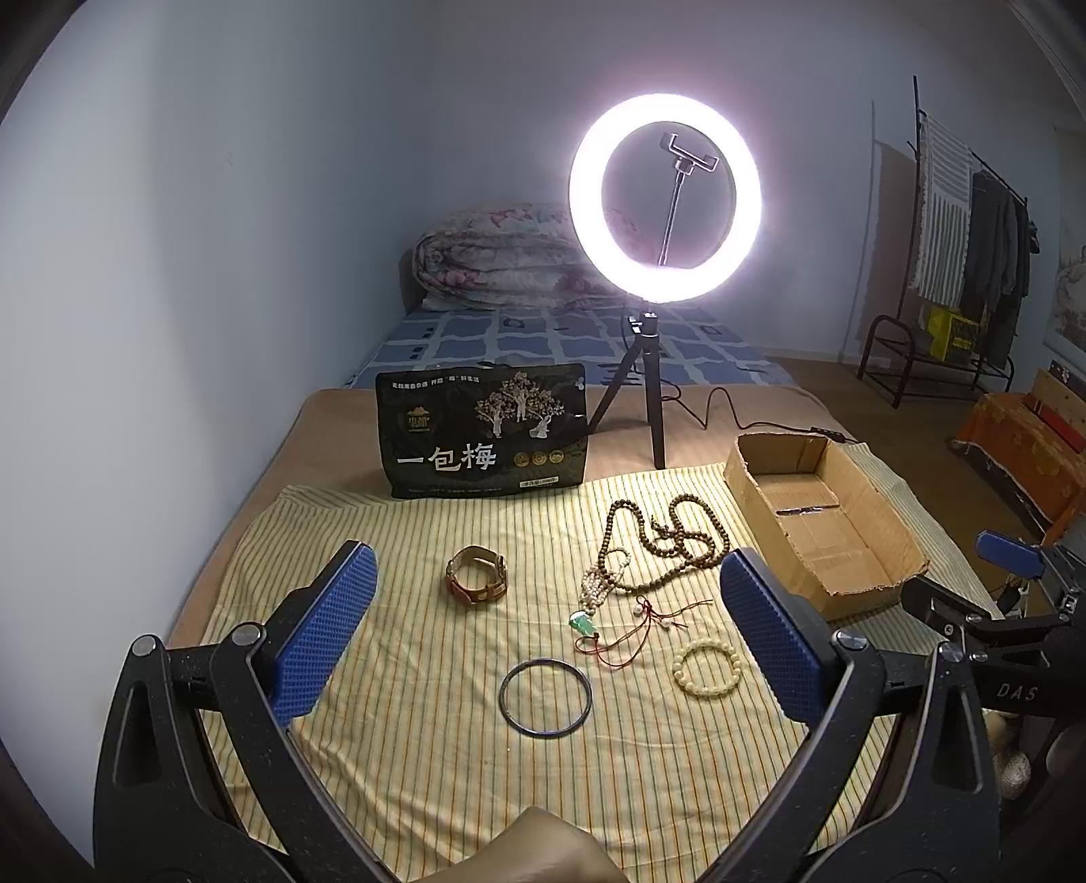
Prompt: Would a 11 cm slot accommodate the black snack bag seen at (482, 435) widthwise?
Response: no

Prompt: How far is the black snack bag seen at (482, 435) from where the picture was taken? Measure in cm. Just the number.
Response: 45.8

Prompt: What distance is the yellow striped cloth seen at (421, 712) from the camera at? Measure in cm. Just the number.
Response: 25.3

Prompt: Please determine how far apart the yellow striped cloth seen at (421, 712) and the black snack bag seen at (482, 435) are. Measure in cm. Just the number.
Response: 29.3

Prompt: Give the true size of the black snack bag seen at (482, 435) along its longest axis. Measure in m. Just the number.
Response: 0.234

